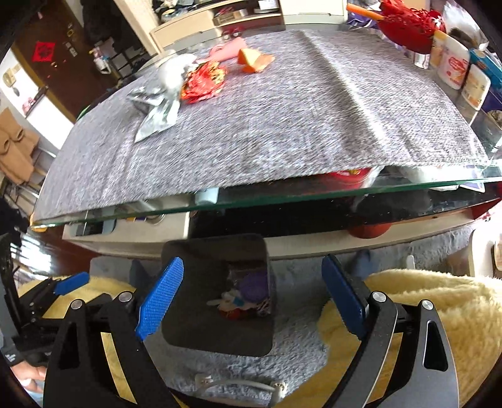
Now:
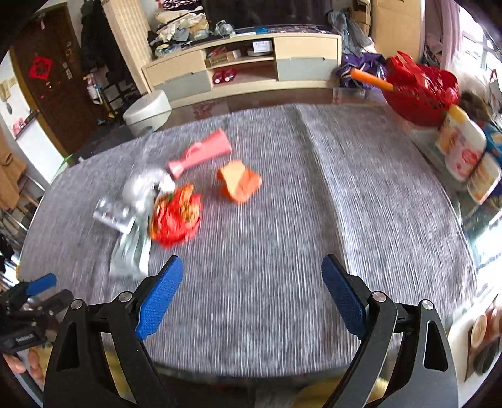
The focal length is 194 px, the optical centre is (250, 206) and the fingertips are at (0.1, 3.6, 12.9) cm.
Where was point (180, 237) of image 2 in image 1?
[207, 93]
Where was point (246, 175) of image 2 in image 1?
[261, 56]
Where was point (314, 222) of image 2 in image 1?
[319, 77]
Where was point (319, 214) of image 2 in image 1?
[323, 74]
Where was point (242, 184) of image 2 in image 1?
[259, 60]
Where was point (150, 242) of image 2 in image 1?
[179, 105]
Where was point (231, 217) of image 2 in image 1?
[251, 80]
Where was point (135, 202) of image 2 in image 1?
[167, 80]
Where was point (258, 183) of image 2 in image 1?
[272, 60]
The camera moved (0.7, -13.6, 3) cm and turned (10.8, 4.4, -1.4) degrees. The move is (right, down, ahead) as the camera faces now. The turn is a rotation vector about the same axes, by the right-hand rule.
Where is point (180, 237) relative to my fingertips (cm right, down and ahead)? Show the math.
Same point in image 1: (207, 93)
Lens distortion: too large to triangulate
Depth by eye ≈ 19.6 cm
Right of the camera ≈ -7.5 cm
Down from the camera ≈ 3.3 cm
From the fingertips = (right, down, depth) − fingertips = (-7.5, 3.3, 19.6) − (0.1, 3.6, 12.9) = (-7.6, -0.3, 6.7) cm
Would closing now pinch that exact spot? no
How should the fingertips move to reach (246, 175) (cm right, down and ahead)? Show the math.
Same point in image 1: (261, 56)
Lens distortion: too large to triangulate
Depth by eye ≈ 22.2 cm
Right of the camera = (x − centre x) × depth / focal length = (246 − 250) × 22.2 / 194 = -0.5 cm
Down from the camera = (y − centre y) × depth / focal length = (175 − 206) × 22.2 / 194 = -3.5 cm
From the fingertips = (right, down, depth) − fingertips = (-0.5, -3.5, 22.2) − (0.1, 3.6, 12.9) = (-0.6, -7.1, 9.3) cm
Would closing now pinch that exact spot? no
